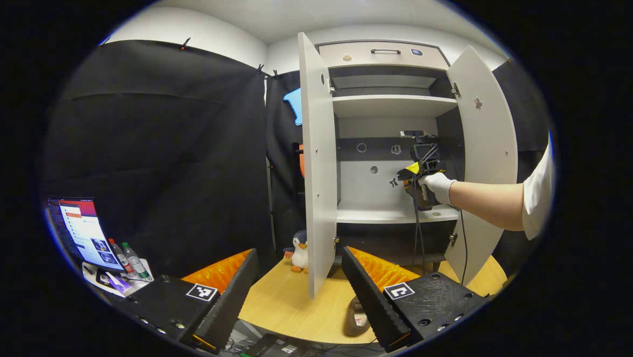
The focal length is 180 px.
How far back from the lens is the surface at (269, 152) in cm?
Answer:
Approximately 107.3 cm
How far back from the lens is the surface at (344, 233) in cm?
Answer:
Approximately 73.9 cm
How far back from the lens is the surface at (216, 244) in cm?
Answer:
Approximately 75.2 cm
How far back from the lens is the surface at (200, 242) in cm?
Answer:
Approximately 67.3 cm
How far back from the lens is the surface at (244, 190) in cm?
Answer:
Approximately 93.4 cm
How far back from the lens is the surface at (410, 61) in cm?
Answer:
Approximately 39.7 cm
